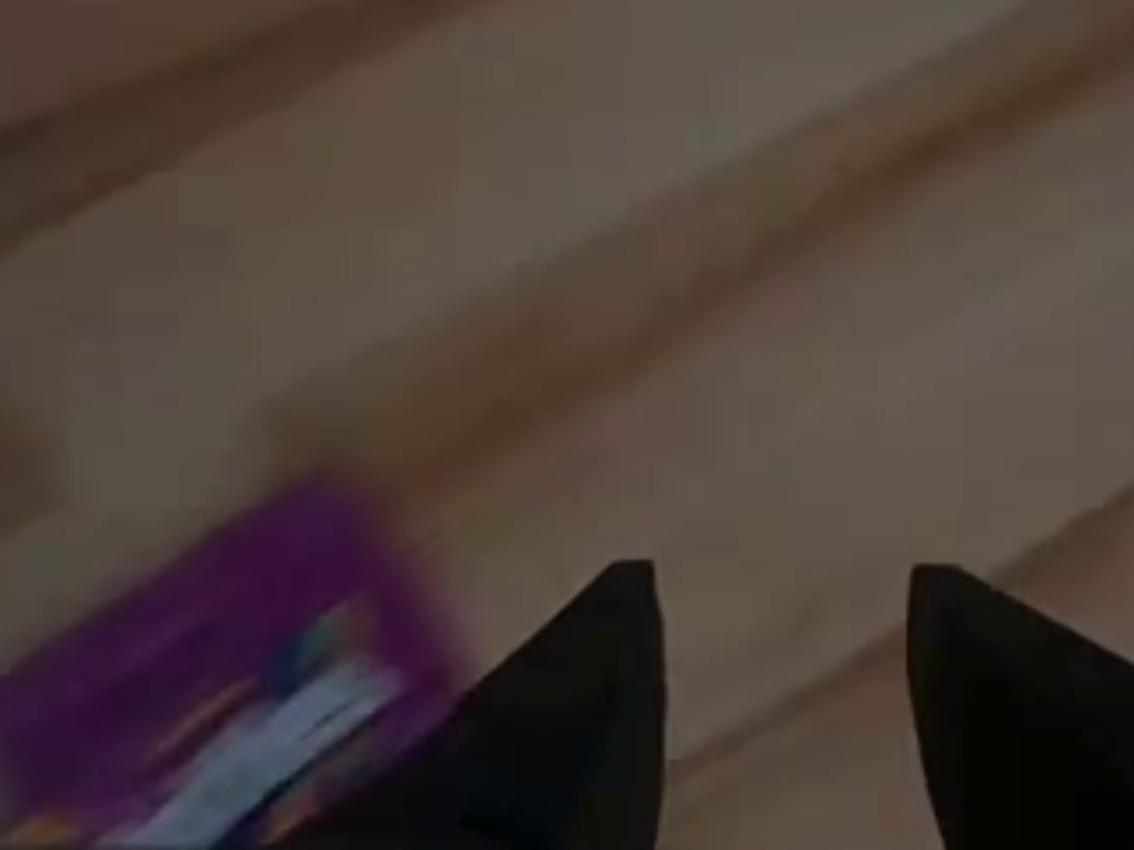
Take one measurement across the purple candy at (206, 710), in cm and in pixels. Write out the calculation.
True size ≈ 8.1 cm
Opposite edges: (11, 841), (410, 575)
Size in the image = √((410 - 11)² + (841 - 575)²) = 480 px
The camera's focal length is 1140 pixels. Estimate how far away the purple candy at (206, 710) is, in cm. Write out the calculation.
Distance from the camera = focal length · true size / size in the image = 1140 · 8.1 / 480 = 19.2 cm
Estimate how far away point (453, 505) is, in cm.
20.2
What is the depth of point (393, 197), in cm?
19.8
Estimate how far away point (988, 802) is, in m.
0.09
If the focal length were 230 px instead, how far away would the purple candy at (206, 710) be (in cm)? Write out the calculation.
Distance from the camera = focal length · true size / size in the image = 230 · 8.1 / 480 = 3.9 cm
